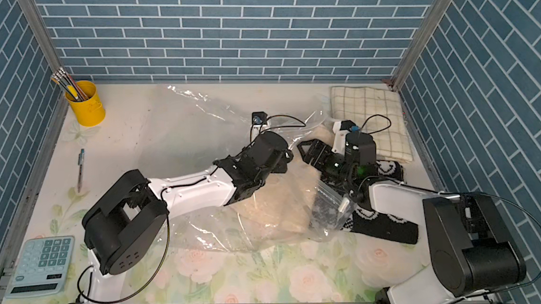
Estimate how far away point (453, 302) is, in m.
0.54
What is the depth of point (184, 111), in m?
1.13
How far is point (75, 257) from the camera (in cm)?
85.3
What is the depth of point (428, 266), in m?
0.53
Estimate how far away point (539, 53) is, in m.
0.72
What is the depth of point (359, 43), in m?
1.14
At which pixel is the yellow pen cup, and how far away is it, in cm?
(90, 111), 105.3 cm
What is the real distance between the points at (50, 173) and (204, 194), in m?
0.63
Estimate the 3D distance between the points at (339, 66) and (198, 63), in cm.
49.7
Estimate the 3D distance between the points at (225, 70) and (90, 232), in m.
0.82
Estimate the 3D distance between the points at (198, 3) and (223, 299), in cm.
79.4
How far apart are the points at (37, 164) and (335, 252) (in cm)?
89.9
